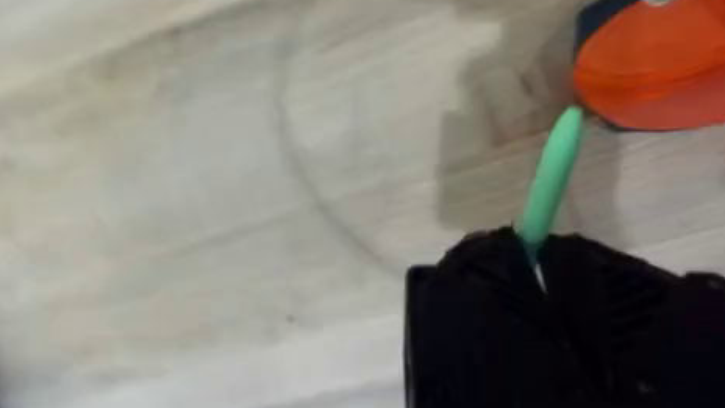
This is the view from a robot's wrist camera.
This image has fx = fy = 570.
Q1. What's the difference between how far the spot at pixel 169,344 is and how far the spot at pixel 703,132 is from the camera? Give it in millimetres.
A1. 112

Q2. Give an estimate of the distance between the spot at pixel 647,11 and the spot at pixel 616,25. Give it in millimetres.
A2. 16

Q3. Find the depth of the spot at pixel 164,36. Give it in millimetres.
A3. 381

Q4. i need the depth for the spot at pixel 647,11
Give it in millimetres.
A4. 277

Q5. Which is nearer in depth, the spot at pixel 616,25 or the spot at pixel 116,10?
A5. spot at pixel 616,25

